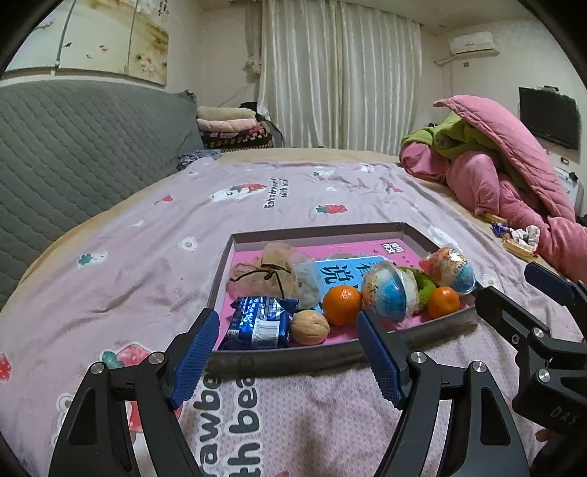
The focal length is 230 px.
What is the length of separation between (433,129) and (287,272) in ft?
3.488

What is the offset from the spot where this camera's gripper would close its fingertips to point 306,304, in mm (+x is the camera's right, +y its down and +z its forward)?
(18, 20, 101)

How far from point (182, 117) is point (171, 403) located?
1.702 metres

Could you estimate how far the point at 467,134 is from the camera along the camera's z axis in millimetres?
581

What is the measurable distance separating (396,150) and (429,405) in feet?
10.481

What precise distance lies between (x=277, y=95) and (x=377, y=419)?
112.22 inches

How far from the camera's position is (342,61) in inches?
77.47

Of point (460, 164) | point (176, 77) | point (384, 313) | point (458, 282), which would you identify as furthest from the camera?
point (176, 77)

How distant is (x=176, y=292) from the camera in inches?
10.52

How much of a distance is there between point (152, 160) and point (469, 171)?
133.4cm

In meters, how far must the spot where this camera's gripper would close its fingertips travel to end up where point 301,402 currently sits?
0.085

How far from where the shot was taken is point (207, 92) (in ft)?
6.991

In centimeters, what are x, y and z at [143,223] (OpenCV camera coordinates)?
(-34.1, -6.6, 44.5)

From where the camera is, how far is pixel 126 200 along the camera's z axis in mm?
663

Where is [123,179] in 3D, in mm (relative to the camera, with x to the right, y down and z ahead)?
(-673, -292, 701)

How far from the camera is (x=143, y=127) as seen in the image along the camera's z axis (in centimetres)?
82.2

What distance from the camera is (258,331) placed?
0.178 meters

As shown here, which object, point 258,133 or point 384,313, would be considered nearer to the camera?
point 384,313

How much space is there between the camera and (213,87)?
2.115 m

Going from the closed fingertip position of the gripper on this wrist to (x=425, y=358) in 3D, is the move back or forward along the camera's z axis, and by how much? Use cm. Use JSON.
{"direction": "back", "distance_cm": 6.2}

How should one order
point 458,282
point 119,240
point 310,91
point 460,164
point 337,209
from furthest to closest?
point 310,91 > point 460,164 > point 337,209 > point 119,240 > point 458,282

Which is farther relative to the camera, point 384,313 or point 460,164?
point 460,164

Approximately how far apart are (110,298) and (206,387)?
0.204 metres

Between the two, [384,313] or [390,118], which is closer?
[384,313]

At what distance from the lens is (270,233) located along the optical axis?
358mm

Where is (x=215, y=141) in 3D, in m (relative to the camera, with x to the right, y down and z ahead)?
(-0.629, -0.935, 1.693)

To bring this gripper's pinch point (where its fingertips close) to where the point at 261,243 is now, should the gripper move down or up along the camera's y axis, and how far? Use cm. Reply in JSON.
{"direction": "up", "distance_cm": 4.8}
